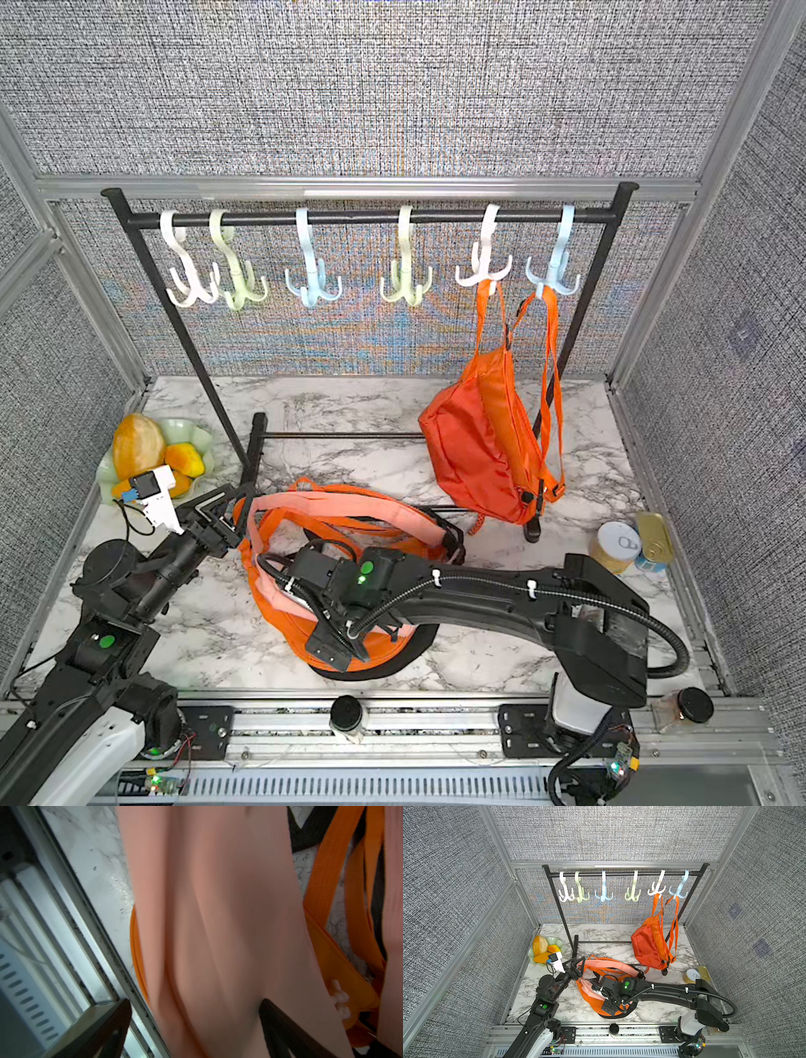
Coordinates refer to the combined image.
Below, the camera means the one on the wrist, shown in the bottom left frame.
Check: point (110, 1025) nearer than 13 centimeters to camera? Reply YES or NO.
YES
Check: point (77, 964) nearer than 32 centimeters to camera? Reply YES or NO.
YES
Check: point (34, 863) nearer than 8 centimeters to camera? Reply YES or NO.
NO
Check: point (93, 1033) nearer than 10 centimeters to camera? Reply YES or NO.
YES
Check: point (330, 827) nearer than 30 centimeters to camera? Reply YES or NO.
YES
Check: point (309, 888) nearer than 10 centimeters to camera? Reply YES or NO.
NO
